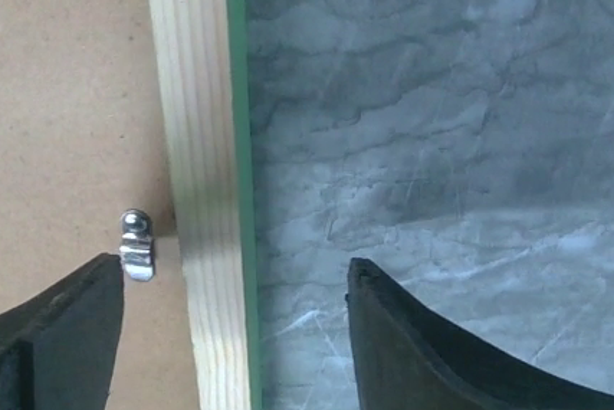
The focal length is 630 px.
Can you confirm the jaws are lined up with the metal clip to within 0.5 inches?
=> no
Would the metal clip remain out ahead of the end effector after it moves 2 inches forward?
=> no
